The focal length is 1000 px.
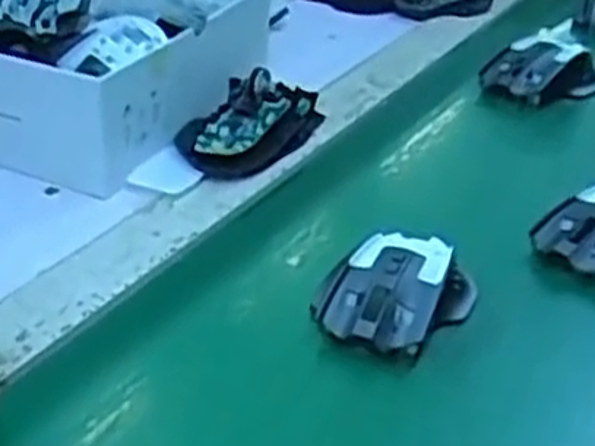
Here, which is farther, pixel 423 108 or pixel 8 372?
pixel 423 108

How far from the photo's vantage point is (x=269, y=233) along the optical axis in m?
0.672

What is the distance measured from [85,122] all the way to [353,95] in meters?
0.262

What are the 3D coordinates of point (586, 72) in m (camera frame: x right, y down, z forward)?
(0.242, -0.126, 0.870)

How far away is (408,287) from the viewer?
0.550 metres

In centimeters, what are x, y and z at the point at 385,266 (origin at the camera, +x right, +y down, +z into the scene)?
(4.8, 2.4, 56.0)

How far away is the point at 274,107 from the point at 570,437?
0.352m

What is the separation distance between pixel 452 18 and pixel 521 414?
1.822 ft

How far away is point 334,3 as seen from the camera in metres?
1.041

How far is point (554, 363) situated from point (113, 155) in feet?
1.033

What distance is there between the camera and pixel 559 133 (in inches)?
31.61

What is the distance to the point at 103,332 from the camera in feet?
1.857

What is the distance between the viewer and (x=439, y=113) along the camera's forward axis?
2.678 ft

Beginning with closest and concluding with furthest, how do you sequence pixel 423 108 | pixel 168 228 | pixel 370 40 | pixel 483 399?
pixel 483 399 < pixel 168 228 < pixel 423 108 < pixel 370 40

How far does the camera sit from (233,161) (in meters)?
0.708

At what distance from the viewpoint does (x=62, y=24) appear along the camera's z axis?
76.2 cm

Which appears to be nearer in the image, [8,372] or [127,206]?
[8,372]

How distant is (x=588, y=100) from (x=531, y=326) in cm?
32.5

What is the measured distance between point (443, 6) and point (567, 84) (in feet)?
0.669

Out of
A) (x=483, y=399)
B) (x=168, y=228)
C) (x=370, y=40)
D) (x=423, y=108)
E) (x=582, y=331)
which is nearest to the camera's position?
(x=483, y=399)

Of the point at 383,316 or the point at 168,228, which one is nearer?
the point at 383,316

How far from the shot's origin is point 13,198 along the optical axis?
686 mm

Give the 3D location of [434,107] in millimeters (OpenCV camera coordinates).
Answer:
(111, -94, 829)
